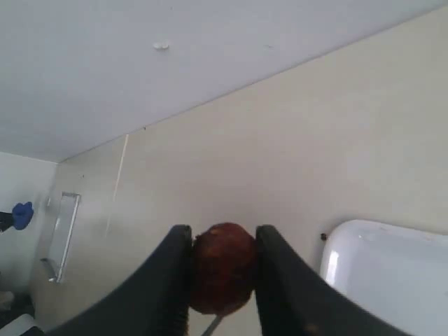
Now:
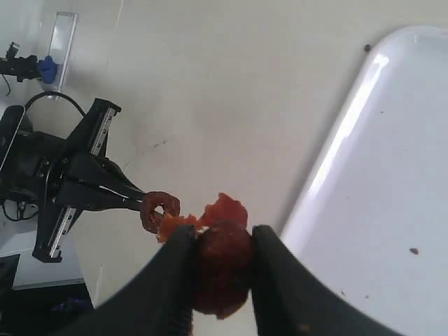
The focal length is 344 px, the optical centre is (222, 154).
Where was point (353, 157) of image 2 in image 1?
out of view
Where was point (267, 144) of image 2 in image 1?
out of view
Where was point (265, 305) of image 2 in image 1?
on the gripper
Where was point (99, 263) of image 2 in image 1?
out of view
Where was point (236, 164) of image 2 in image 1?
out of view
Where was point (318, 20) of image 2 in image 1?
[277, 208]
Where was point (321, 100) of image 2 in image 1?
hidden
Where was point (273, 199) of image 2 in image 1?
out of view
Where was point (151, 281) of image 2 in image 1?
on the gripper
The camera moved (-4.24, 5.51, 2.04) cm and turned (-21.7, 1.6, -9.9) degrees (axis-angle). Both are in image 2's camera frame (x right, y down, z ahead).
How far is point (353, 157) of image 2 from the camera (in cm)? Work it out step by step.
Same point in image 1: out of view, so can't triangulate
Depth ≈ 27.0 cm
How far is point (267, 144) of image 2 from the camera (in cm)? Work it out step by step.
Same point in image 1: out of view, so can't triangulate
Depth ≈ 35.1 cm
